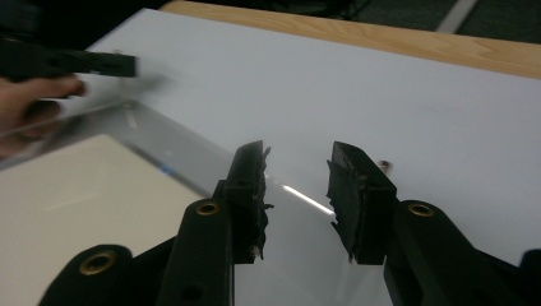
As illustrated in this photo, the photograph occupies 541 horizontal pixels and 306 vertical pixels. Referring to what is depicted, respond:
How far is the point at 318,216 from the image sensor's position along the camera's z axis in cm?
20.4

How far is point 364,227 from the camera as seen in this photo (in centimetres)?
7.6

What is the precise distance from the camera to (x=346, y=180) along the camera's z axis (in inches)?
3.48

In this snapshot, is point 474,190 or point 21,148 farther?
point 21,148

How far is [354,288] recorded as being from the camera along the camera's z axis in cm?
17.1

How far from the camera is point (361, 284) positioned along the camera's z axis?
17.1 centimetres

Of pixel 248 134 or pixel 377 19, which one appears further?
pixel 377 19

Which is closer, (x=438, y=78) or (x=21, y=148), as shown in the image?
(x=438, y=78)

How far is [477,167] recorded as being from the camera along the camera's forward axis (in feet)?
0.639

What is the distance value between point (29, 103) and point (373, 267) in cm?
34.8

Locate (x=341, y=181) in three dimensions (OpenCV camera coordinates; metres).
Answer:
(0.024, 0.010, 0.093)

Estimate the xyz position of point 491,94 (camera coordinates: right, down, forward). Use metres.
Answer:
(0.183, -0.048, 0.226)

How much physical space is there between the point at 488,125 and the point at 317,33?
236mm

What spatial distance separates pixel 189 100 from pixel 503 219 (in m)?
0.305

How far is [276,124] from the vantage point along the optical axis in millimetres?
269

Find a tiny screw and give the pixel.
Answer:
[384,165]

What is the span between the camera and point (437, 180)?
7.76 inches

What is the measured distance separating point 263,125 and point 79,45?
0.557 meters
